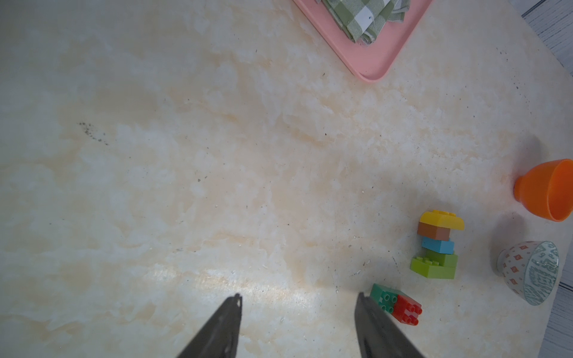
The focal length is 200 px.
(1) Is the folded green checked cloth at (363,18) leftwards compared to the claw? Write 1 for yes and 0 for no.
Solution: 0
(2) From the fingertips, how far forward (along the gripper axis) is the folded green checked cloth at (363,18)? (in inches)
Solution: 9.8
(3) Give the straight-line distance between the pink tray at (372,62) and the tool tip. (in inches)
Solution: 11.6
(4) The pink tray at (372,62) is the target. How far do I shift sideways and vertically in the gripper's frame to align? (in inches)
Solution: right by 4.2, up by 4.3
